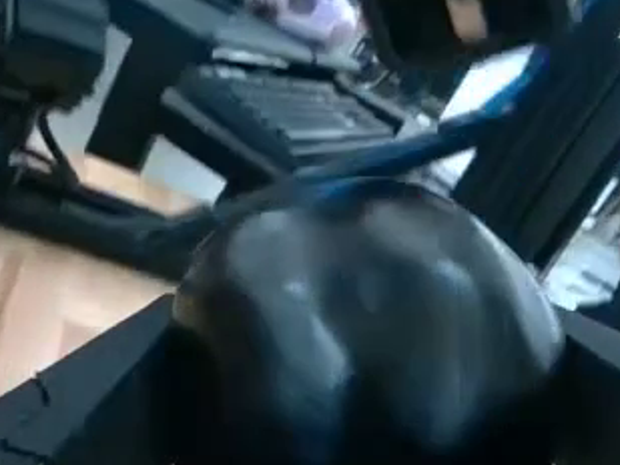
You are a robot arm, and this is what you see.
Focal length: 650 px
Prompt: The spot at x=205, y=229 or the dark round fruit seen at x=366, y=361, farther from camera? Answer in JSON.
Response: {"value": "spot at x=205, y=229"}

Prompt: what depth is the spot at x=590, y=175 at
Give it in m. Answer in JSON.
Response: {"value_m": 0.53}

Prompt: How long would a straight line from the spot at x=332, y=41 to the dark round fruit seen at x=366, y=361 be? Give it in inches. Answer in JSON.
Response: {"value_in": 42}

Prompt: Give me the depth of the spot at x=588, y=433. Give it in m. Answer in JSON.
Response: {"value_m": 0.09}

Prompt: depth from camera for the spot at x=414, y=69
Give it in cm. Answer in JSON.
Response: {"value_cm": 20}

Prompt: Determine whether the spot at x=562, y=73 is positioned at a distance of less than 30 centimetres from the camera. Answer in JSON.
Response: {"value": false}

